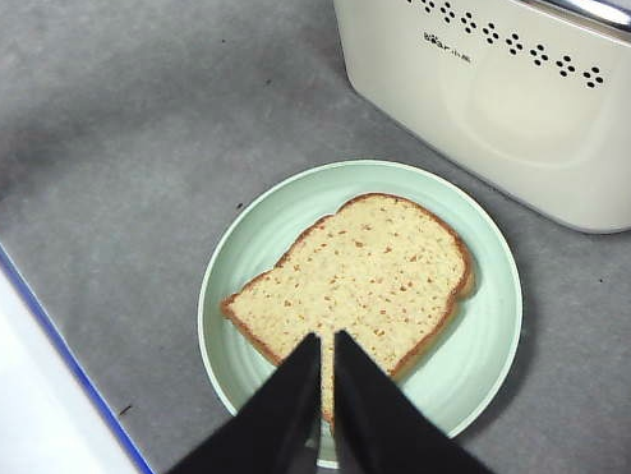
### How far does the spot at pixel (7, 109) lie from the point of view of this shot?
53.1 centimeters

### whether the bread at (353, 281) is farther from the viewer than the toaster at (517, 84)
Reply YES or NO.
YES

### Find the depth of the spot at pixel (4, 403).
40.5 centimeters

### What's the z-distance of the plate at (486, 334) from the camera?
35.4 centimeters

### How far back from the lens is the spot at pixel (179, 458)?
35.6 centimeters

### how far is the bread at (353, 281) from the plate at (486, 334) in real life
8.7 centimeters

